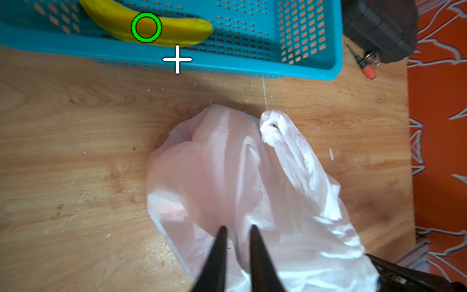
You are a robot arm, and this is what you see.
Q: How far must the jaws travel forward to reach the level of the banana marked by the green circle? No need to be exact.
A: about 17 cm
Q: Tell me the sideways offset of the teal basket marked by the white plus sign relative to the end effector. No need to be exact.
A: left by 5 cm
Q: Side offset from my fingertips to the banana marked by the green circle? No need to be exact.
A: left by 11 cm
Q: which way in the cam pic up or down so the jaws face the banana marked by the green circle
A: up
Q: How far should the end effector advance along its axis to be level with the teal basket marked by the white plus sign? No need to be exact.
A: about 10 cm
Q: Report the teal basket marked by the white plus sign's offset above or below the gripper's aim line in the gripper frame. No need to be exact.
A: up by 8 cm
